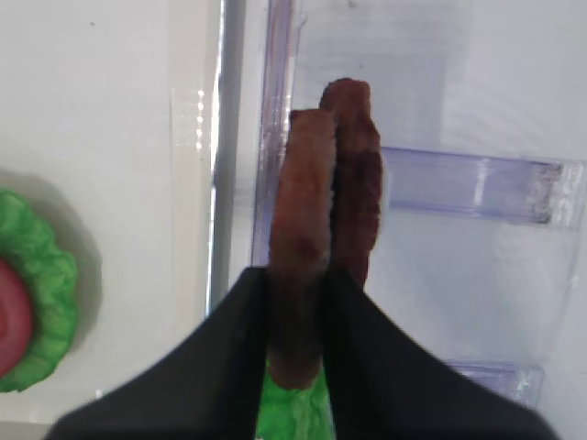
What is the true 3D distance from the spot at [16, 200] to the spot at [349, 70] in centimeters? Format: JSON
=> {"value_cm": 17.1}
Are the camera and the spot at [16, 200] separated by more than 9.2 cm? Format: JSON
=> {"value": true}
Which is the more distant of the spot at [222, 359] and the spot at [160, 234]? Format: JSON
=> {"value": "spot at [160, 234]"}
Estimate the distance from the camera to the spot at [349, 70]. Measure in centimeters. Format: JSON
=> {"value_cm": 22.6}
